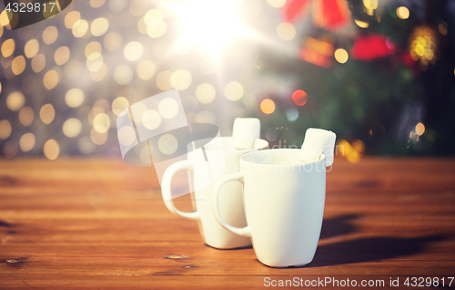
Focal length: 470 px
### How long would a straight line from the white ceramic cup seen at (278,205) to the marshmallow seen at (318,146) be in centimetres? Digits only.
7.1

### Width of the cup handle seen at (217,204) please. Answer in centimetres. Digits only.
3.7

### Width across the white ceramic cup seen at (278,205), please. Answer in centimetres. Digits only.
10.1

